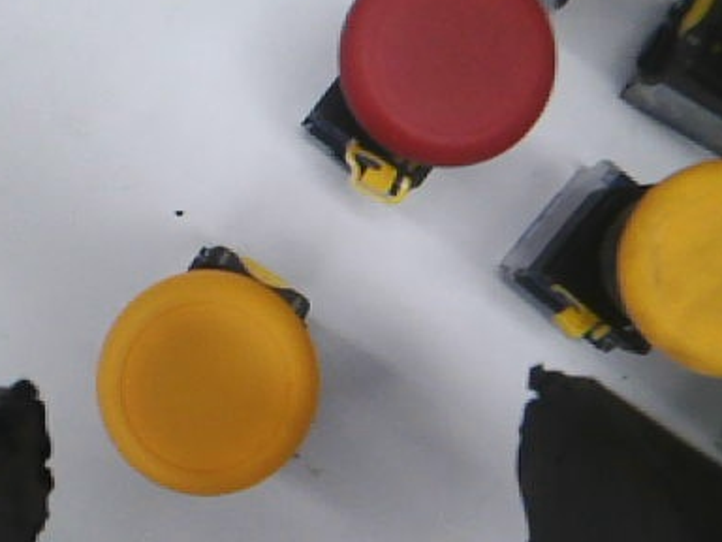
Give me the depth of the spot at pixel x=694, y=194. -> 16.7 cm
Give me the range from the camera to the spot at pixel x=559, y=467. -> 11.7 cm
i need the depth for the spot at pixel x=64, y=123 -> 22.5 cm
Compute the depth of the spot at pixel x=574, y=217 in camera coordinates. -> 21.5 cm
